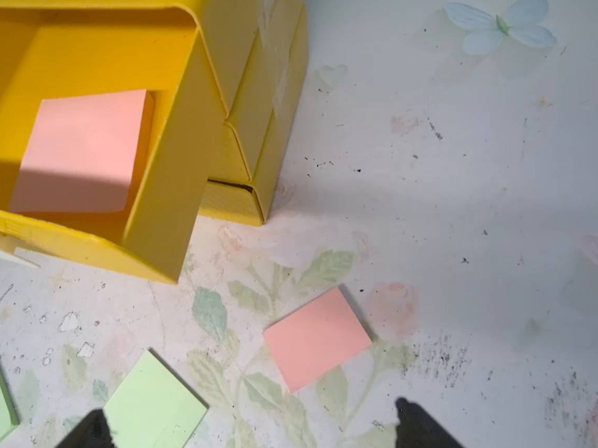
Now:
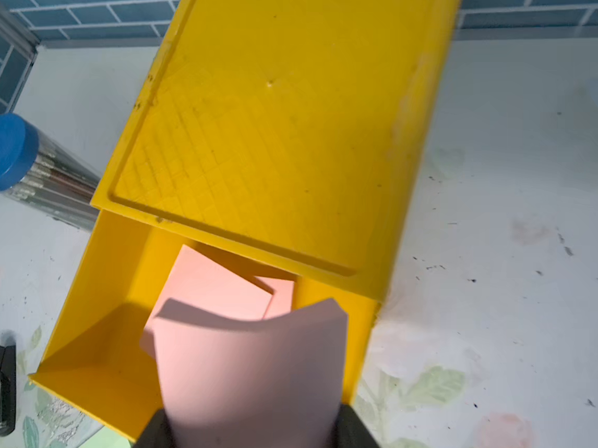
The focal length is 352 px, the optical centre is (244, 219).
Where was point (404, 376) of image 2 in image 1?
[297, 264]
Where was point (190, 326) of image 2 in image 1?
moved
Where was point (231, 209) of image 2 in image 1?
out of view
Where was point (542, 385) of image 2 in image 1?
[423, 251]
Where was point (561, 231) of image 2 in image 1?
[431, 121]
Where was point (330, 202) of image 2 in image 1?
out of view
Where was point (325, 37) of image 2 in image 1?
out of view
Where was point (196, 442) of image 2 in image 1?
moved
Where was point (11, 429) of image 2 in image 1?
out of view
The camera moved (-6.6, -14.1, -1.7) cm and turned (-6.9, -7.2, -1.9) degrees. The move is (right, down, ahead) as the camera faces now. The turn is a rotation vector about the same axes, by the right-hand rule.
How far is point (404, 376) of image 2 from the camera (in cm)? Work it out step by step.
Same point in image 1: (297, 264)
Lens distortion: small, but non-square pixels can throw off triangulation
Depth by eye ≈ 34.3 cm
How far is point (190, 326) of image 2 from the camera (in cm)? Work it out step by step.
Same point in image 1: it moved, so can't triangulate
Depth by eye ≈ 7.4 cm
